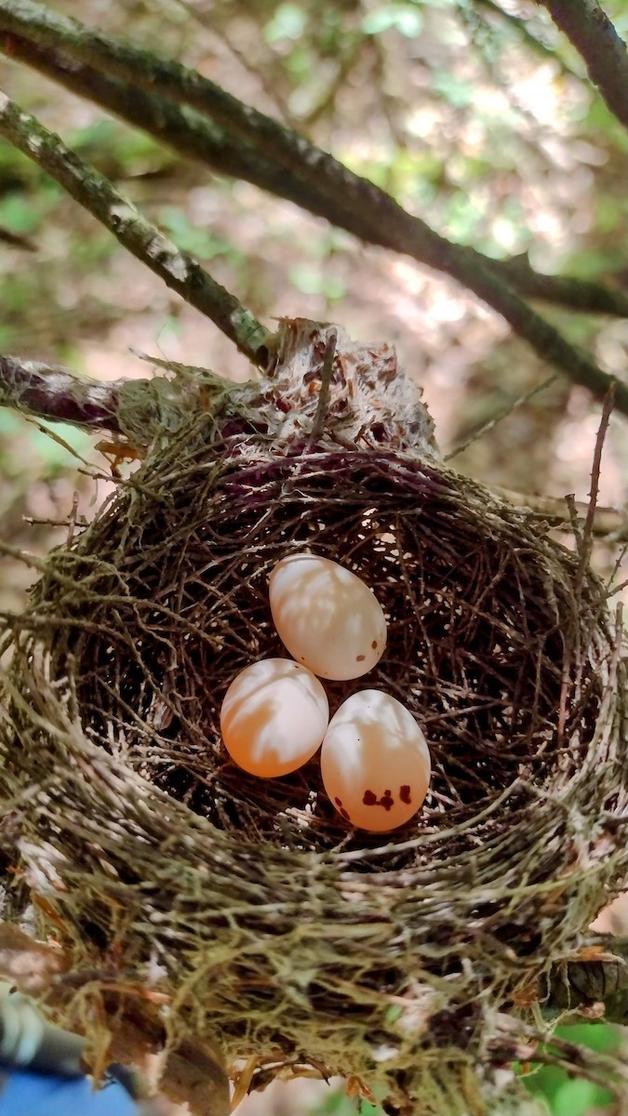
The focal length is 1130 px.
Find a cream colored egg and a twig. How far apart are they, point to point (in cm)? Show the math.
Cream colored egg: at (374, 761), depth ≈ 18.1 cm
Twig: at (594, 490), depth ≈ 15.6 cm
Gap across the image ≈ 5.1 cm
Depth gap = 18.1 − 15.6 = 2.5 cm
Distance = √(gap across the image² + depth gap²) = √(5.1² + 2.5²) = 5.7 cm
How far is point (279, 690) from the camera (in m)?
0.188
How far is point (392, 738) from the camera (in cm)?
18.3
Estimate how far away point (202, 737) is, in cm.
19.3
